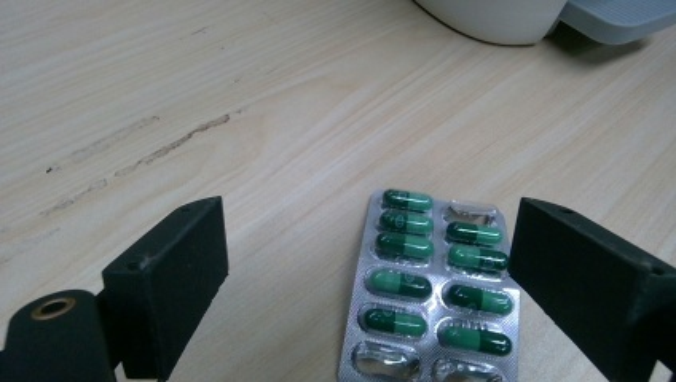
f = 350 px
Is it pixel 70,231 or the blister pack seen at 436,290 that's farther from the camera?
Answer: Pixel 70,231.
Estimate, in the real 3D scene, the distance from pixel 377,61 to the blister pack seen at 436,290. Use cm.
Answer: 14.1 cm.
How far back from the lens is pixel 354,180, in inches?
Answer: 6.4 in.
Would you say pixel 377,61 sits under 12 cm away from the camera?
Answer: No.
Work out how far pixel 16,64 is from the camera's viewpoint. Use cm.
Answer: 20.8 cm.
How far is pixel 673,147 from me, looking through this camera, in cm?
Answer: 17.3 cm.
